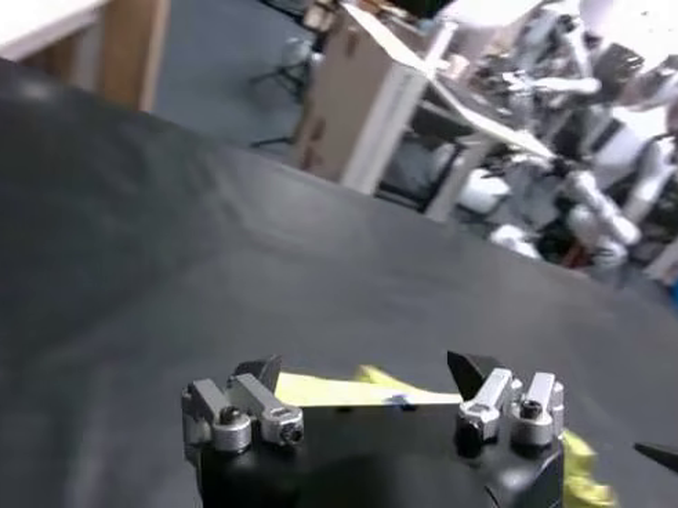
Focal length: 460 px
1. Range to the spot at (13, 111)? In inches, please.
about 18.2 in
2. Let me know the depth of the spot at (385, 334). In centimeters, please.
about 44.1 cm
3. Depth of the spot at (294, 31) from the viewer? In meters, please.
about 5.208 m
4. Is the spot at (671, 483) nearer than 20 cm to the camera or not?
no
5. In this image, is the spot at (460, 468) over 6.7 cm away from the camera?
yes
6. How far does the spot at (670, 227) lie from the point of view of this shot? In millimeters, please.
about 3863 mm
